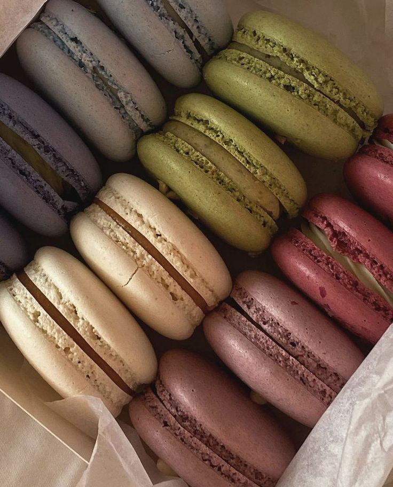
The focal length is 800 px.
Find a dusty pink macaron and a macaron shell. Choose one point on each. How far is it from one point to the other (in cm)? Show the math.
Dusty pink macaron: pixel (282, 346), depth ≈ 22.0 cm
Macaron shell: pixel (279, 110), depth ≈ 21.9 cm
Offset in the image plane ≈ 6.4 cm
Depth offset = 22.0 − 21.9 = 0.1 cm
Straight-line distance = √(offset in the image plane² + depth offset²) = √(6.4² + 0.1²) = 6.4 cm
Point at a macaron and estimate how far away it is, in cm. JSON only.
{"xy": [296, 85], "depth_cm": 21.9}
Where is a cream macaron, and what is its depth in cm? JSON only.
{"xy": [150, 255], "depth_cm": 21.8}
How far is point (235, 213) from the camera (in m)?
0.220
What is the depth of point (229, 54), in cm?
22.8
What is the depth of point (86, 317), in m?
0.213
